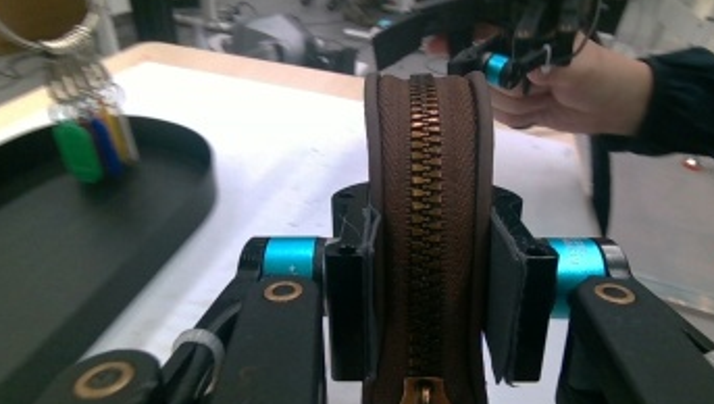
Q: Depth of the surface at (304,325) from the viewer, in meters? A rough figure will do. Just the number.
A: 0.07
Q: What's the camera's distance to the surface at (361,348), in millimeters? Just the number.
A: 85
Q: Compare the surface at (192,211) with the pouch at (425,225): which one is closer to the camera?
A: pouch at (425,225)
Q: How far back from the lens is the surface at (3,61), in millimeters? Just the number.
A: 2071
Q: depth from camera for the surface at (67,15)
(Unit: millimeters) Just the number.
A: 2285
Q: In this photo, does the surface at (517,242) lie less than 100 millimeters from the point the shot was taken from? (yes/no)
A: Yes.
